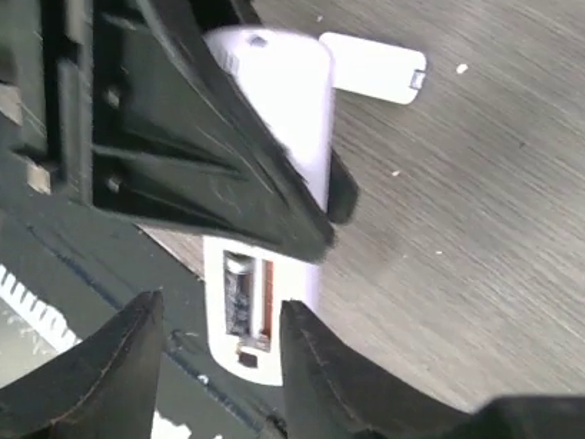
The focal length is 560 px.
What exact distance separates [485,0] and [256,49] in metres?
0.170

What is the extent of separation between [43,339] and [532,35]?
1.241 feet

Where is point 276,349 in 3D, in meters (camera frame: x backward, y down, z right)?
(-0.217, 0.051, -0.006)

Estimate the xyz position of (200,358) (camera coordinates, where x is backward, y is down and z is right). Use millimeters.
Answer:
(-372, 94, -62)

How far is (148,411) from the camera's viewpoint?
121 mm

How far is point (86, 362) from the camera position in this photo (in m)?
0.092

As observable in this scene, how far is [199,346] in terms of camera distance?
37.1 cm

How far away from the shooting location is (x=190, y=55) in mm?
153

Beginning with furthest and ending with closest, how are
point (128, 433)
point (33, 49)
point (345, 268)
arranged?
point (345, 268), point (33, 49), point (128, 433)

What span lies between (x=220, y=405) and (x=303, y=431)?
29.0 centimetres

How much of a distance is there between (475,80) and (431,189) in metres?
0.059

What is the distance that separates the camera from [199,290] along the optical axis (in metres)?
0.364

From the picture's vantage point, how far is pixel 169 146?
0.569ft

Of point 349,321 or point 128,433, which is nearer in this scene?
point 128,433

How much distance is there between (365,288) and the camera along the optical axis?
0.331 metres

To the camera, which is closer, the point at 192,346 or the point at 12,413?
the point at 12,413

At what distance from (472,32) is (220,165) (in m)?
0.180

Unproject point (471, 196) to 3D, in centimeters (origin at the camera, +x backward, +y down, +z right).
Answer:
(-30.5, -1.2, 9.2)

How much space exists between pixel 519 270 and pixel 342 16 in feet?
0.536

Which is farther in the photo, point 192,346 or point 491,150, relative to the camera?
point 192,346

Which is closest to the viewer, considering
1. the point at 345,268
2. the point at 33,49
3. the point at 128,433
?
the point at 128,433

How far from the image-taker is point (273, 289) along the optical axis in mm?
204

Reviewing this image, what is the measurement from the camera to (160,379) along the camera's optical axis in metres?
0.384
